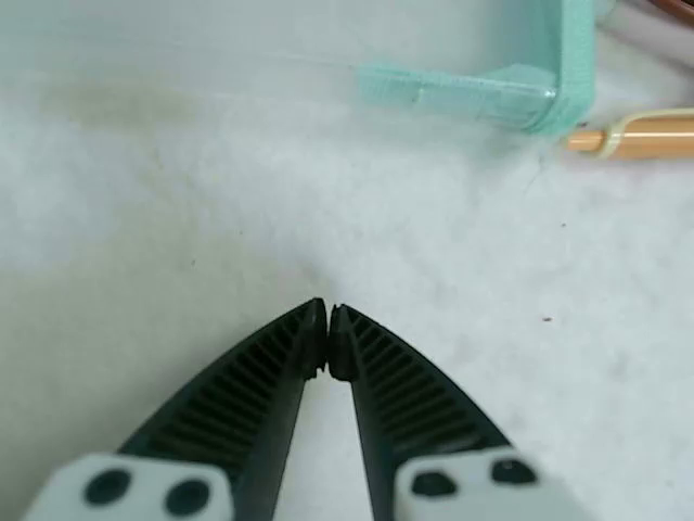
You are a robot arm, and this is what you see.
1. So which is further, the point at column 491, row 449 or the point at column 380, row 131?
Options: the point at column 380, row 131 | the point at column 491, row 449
the point at column 380, row 131
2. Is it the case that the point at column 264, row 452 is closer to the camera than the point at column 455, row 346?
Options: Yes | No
Yes
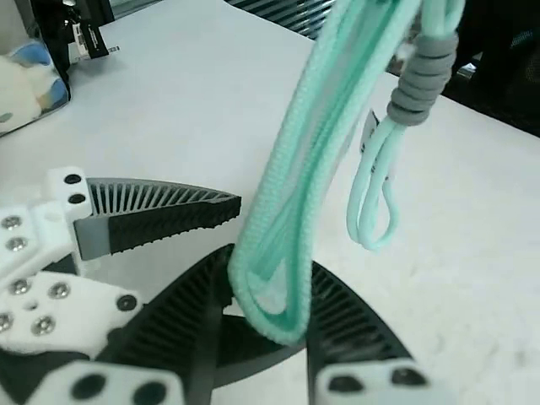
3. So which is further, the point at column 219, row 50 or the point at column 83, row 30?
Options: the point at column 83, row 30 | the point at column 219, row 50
the point at column 219, row 50
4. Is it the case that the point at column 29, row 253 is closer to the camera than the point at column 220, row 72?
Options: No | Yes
Yes
